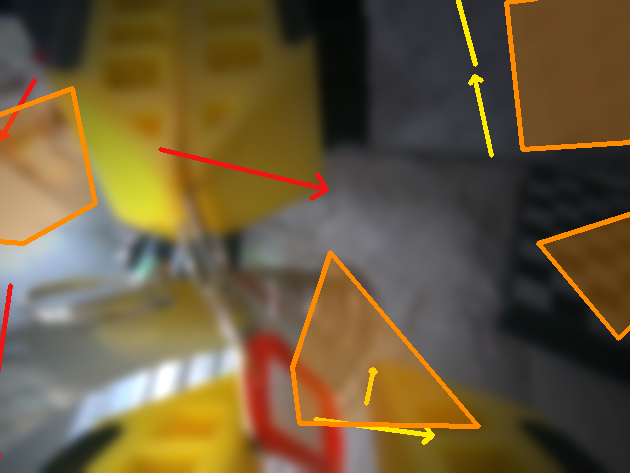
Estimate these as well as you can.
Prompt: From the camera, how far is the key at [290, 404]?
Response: 7.4 centimetres

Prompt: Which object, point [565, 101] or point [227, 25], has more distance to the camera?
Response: point [565, 101]

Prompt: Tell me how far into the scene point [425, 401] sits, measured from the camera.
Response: 7.1 centimetres

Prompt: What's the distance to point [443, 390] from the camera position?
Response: 7.5 centimetres

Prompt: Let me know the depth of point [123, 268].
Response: 45.9 centimetres

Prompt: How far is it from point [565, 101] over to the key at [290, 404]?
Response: 82.7 centimetres

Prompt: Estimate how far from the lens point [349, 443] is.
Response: 34.0 centimetres

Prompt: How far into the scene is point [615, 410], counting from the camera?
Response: 38.7 centimetres

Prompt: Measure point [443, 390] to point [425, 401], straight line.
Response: 0.6 centimetres

